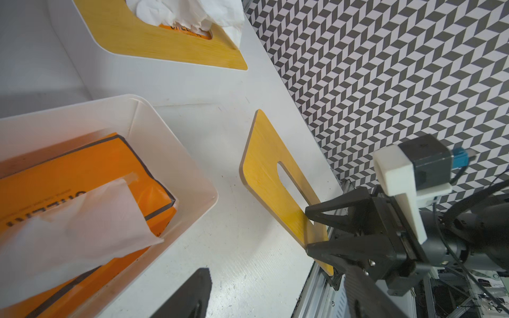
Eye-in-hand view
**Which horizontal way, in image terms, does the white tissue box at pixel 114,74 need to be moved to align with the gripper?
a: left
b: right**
b

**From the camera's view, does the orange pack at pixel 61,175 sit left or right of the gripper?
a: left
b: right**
a

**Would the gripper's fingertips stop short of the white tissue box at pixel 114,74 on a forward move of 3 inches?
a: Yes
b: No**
a

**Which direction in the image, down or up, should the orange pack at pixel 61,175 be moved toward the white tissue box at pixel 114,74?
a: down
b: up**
b

